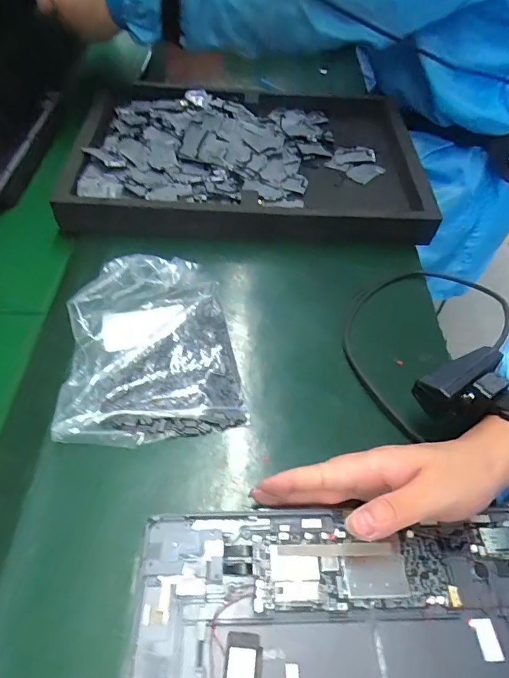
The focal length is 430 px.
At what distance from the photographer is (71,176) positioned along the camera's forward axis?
479mm

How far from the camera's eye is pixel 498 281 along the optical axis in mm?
1603

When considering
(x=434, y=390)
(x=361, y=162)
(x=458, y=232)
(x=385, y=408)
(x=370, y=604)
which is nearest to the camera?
(x=370, y=604)

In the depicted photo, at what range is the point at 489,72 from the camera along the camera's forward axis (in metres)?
0.573

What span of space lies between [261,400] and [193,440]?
0.225 feet

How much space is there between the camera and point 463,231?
0.761m

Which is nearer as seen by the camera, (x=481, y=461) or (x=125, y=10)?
(x=481, y=461)

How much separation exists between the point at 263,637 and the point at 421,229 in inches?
16.41

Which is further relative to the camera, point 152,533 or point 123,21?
point 123,21

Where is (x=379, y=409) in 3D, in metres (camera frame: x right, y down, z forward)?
(0.110, 0.062, 0.377)

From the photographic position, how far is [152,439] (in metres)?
0.346

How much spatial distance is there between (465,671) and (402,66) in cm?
63.5

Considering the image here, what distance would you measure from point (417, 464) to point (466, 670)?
0.112 m

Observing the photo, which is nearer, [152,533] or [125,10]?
[152,533]

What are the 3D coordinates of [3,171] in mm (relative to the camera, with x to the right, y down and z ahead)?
(-309, -206, 528)

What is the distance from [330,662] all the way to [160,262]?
1.056 ft

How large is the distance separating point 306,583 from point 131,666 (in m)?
0.107

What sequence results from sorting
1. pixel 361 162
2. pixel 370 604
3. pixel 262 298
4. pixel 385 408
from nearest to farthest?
pixel 370 604 < pixel 385 408 < pixel 262 298 < pixel 361 162

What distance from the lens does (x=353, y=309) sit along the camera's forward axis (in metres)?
0.439

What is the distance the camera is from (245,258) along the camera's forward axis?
1.551ft

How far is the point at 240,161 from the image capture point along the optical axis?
1.711ft

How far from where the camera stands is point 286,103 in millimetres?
637

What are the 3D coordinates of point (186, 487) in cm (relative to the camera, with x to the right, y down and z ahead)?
(-5.2, 11.3, 32.6)
